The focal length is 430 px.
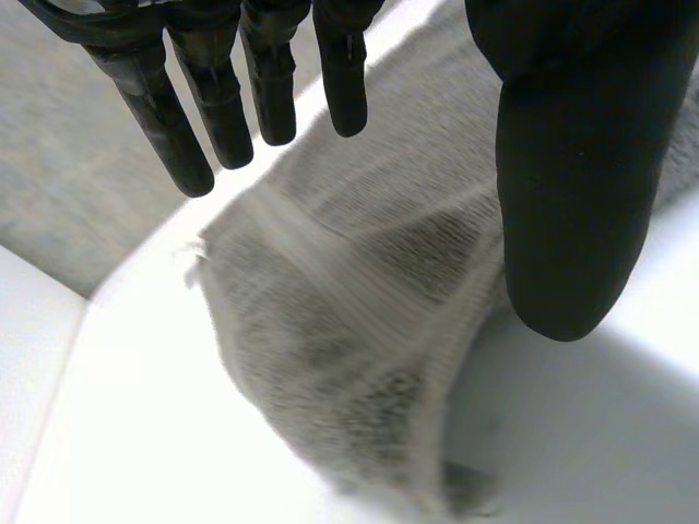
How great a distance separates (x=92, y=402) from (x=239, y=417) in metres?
0.219

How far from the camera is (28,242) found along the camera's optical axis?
1.934ft

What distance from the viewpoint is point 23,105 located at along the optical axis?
0.529 m

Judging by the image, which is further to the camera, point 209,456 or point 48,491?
point 48,491

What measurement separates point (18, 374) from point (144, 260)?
192 mm

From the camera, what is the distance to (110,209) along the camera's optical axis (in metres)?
0.611

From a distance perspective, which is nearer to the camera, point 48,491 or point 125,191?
point 48,491

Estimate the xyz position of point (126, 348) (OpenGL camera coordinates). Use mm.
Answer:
(-208, -77, -394)

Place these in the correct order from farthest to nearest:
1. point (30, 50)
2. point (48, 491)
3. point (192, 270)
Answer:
point (30, 50)
point (192, 270)
point (48, 491)

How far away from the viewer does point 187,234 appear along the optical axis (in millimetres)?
519

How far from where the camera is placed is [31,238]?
23.19 inches

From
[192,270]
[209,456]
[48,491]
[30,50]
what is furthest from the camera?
[30,50]

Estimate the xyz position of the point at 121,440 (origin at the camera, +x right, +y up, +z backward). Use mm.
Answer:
(-154, -118, -286)

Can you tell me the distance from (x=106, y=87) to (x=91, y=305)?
0.297m

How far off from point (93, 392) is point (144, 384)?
9.7 centimetres

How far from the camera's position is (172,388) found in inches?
11.40

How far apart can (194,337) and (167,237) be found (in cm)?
29.9

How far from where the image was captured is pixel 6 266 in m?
0.547

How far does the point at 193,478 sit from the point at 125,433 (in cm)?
10.6

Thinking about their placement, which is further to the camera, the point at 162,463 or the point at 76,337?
the point at 76,337

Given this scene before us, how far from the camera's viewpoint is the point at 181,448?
0.780ft

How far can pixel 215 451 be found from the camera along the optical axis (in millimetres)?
218

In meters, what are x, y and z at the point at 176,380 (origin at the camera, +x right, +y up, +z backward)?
(-0.119, -0.079, -0.292)
